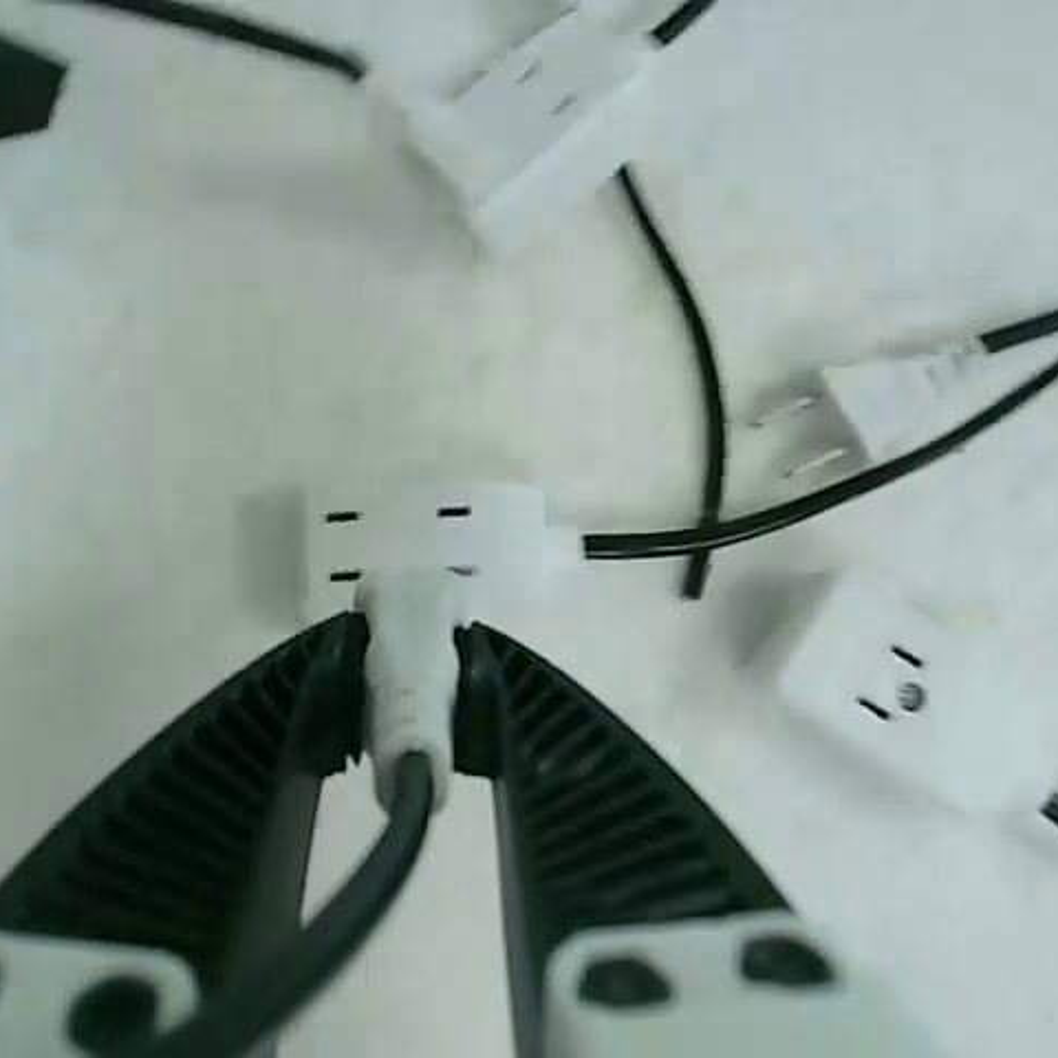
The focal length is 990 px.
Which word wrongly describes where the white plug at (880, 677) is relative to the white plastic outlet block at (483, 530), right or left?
left
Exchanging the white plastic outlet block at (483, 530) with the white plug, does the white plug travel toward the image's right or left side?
left
